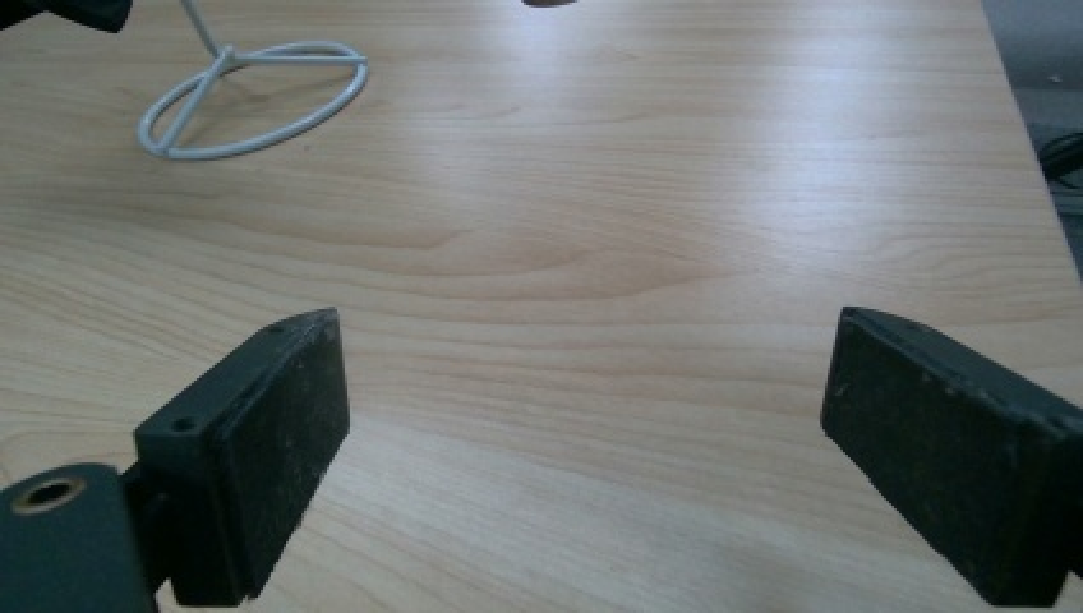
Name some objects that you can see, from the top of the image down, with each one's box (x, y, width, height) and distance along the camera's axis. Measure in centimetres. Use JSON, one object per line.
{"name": "black plastic object", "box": [822, 306, 261, 299], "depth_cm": 7.7}
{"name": "black plastic object", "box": [0, 309, 350, 304], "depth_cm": 7.2}

